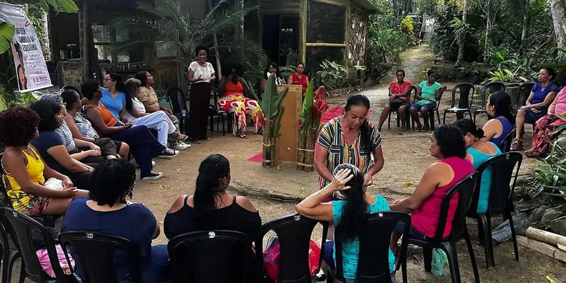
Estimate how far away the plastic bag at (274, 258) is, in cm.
259.6
